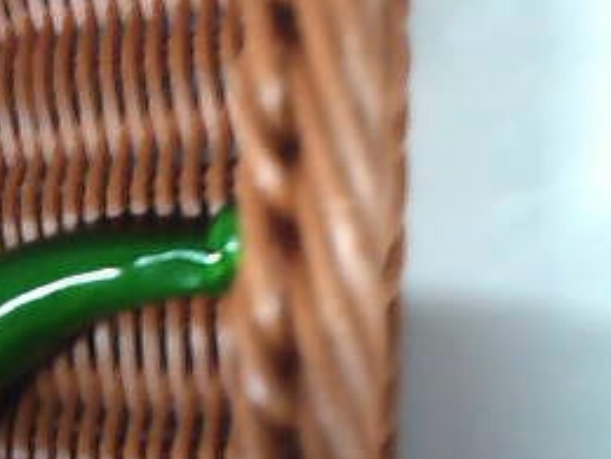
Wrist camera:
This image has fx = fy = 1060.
Depth to the spot at column 74, row 318, please. Answer: 17.5cm
Does the spot at column 487, row 330 lie beyond 10cm of the camera? (yes/no) Answer: yes
How far off is the spot at column 111, row 380 from whoever took this picture? Answer: 18.5cm
I need to know which of the spot at column 579, row 330 and the spot at column 233, row 311 is farther from the camera. Answer: the spot at column 579, row 330
Would you say the spot at column 391, row 288 sits under 6cm away from the camera? (yes/no) Answer: no
